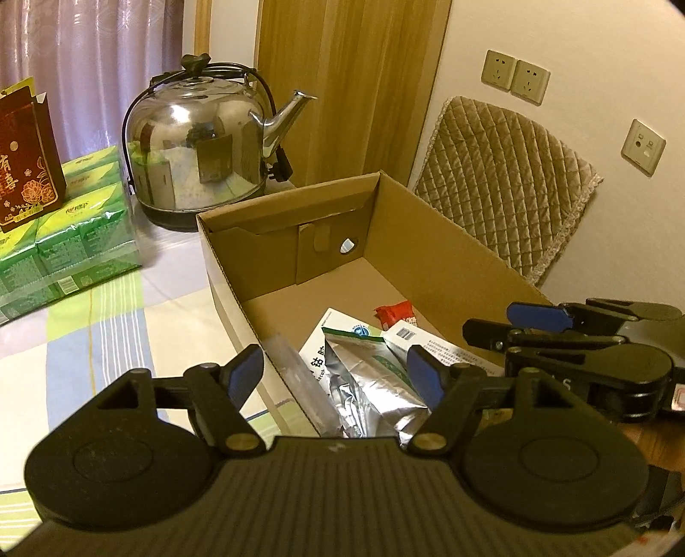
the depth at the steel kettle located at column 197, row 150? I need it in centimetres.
37.8 centimetres

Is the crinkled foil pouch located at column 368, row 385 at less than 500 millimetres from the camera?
yes

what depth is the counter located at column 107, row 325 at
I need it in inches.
11.6 inches

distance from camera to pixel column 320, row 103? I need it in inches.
23.3 inches

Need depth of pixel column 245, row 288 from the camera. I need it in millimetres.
337 millimetres

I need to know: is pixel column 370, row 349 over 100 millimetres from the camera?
yes

